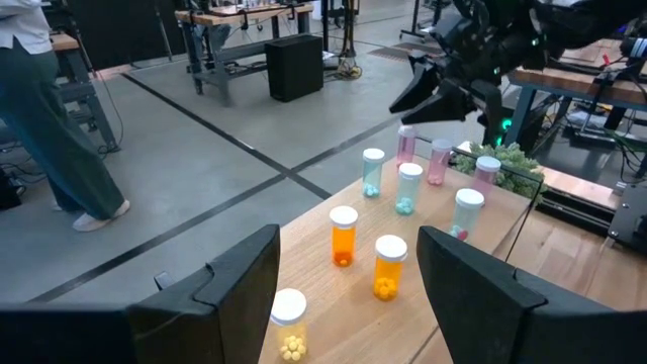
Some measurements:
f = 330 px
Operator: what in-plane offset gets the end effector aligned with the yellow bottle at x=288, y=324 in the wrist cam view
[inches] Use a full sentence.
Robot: Depth aside, aligning with the yellow bottle at x=288, y=324 needs a move of 1.4 in to the left and 4.2 in down.
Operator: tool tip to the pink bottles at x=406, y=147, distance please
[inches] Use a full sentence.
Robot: From the fingertips, the distance to the pink bottles at x=406, y=147 comes to 15.3 in.
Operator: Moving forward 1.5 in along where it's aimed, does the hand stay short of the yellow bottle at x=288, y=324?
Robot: Yes
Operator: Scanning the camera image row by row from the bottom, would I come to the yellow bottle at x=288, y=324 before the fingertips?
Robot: Yes.
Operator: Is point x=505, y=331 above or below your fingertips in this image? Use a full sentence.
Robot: In the image, point x=505, y=331 is below the fingertips.
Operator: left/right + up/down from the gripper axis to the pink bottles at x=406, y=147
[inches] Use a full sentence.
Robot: In the gripper's own frame, pointing the fingers straight at the pink bottles at x=406, y=147 calls for a shift of 4.2 in to the right and 2.2 in down.
